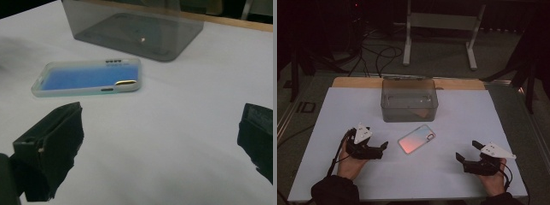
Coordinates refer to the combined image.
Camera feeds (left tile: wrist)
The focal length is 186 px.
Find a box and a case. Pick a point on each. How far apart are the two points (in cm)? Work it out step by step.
Box: at (136, 27), depth ≈ 27.3 cm
Case: at (89, 78), depth ≈ 26.7 cm
Gap in the image plane ≈ 10.1 cm
Depth gap = 27.3 - 26.7 = 0.6 cm
Straight-line distance = √(gap in the image plane² + depth gap²) = √(10.1² + 0.6²) = 10.1 cm
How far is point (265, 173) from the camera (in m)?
0.074
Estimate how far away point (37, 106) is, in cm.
23.3
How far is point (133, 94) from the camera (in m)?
0.239
